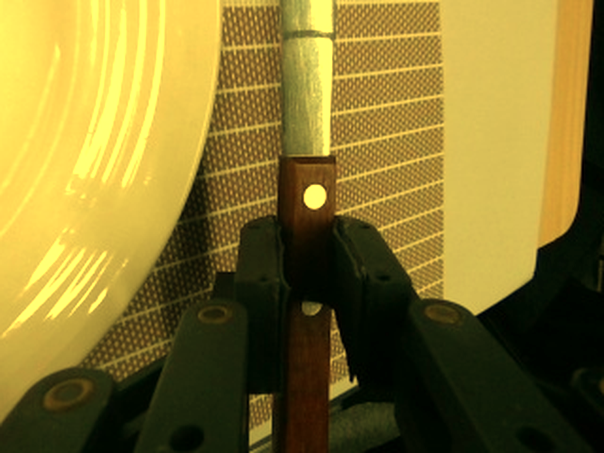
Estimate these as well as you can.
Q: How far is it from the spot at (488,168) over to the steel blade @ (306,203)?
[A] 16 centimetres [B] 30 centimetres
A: A
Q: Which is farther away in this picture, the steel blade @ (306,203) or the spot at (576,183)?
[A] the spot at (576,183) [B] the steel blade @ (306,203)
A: A
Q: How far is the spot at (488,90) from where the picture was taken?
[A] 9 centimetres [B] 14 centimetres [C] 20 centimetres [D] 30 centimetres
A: C
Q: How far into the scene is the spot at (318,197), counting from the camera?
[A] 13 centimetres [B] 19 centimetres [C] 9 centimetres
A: C
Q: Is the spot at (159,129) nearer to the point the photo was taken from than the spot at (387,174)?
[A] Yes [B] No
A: A
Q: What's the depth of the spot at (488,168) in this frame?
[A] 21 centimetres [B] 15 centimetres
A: A
